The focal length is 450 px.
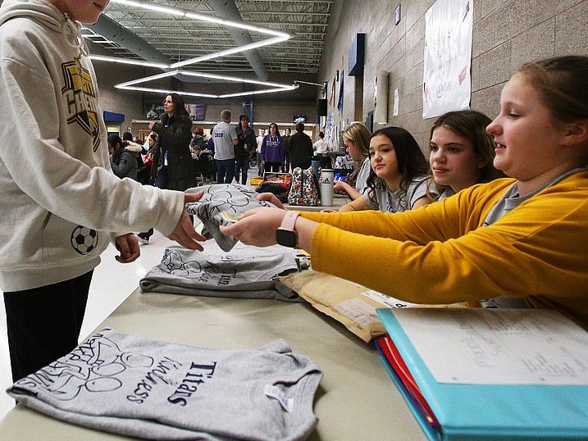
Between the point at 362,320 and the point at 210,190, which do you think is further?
the point at 210,190

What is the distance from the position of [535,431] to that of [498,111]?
5.02ft

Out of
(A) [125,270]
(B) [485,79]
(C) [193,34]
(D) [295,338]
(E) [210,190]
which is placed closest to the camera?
(D) [295,338]

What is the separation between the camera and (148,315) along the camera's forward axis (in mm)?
1023

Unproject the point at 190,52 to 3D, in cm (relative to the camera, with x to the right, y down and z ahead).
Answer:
(-432, -699, 1781)

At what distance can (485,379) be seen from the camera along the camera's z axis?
0.62 meters

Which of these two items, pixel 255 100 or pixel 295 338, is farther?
pixel 255 100

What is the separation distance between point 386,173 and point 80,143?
1639 millimetres

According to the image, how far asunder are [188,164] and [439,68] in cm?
375

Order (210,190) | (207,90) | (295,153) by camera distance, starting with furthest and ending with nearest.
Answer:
(207,90) > (295,153) > (210,190)

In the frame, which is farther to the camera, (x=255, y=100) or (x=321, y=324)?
(x=255, y=100)

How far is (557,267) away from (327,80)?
1256 cm

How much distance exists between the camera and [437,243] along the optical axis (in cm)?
81

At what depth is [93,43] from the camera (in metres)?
15.0

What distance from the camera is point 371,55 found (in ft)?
17.1

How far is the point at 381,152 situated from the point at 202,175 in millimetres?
8682

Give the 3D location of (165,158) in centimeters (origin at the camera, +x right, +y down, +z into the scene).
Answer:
(-190, -92, 639)

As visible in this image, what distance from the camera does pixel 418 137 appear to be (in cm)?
312

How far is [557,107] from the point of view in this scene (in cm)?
87

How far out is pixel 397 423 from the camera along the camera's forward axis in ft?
2.20

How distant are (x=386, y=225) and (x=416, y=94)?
2234 millimetres

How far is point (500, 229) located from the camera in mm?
793

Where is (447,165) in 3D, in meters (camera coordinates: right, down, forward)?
(0.58, -0.21, 1.76)
